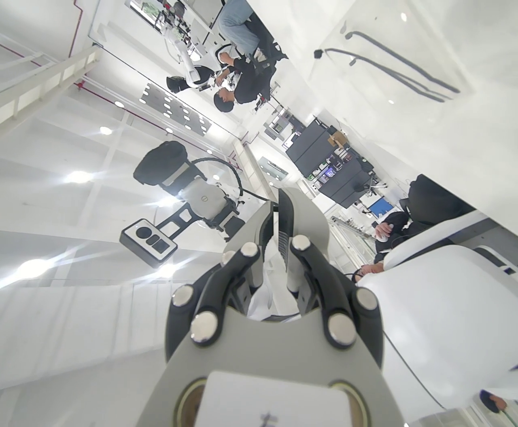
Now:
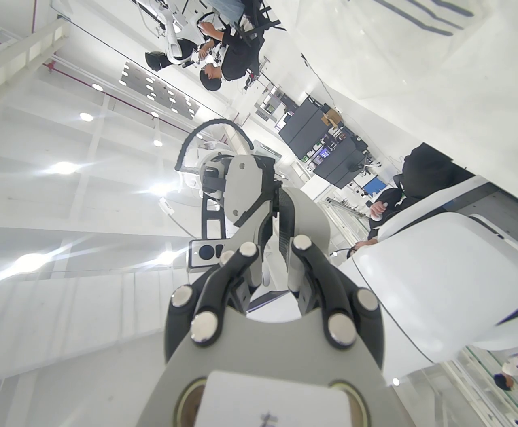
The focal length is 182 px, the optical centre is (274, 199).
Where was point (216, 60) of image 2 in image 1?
[230, 84]
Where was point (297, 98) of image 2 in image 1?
[305, 120]
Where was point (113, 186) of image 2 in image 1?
[123, 196]
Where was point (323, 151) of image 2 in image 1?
[329, 171]
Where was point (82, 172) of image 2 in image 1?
[95, 181]
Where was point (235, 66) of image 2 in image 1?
[248, 91]
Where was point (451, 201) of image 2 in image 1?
[457, 232]
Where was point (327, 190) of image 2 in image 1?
[332, 209]
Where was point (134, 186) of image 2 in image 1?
[144, 198]
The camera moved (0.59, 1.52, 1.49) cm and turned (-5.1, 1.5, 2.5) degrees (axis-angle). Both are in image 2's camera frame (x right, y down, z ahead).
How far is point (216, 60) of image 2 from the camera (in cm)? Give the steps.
In image 1: (230, 84)
Lens distortion: small
Corrected for the turn = (230, 84) rotated by (5.1, -1.5, -2.5) degrees = (216, 61)
Disparity in y = 61 - 60 = 1 px, too small to triangulate
Estimated depth ~ 203.8 cm
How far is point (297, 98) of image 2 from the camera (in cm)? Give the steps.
In image 1: (305, 120)
Lens distortion: small
Corrected for the turn = (305, 120) rotated by (5.1, -1.5, -2.5) degrees = (297, 99)
Disparity in y = 99 - 98 = 1 px, too small to triangulate
Estimated depth ~ 459.4 cm
